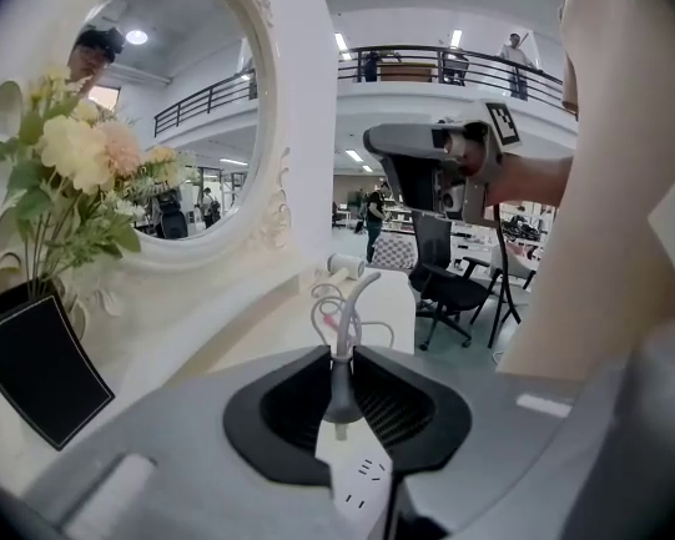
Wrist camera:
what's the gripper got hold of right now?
a grey plug with a cord
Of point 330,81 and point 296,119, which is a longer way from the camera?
Point 330,81
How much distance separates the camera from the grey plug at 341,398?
About 10 centimetres
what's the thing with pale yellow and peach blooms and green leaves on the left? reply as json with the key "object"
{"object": "bunch of flowers"}
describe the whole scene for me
it's a big, bright indoor workspace with desks, an office chair and a railed upper balcony where someone is standing. up close there's an ornate white-framed mirror, some flowers and a white counter, with a gripper at work in the foreground. another hand-held gripper device is up on the right, and a person wearing something dark on their head shows in the mirror.
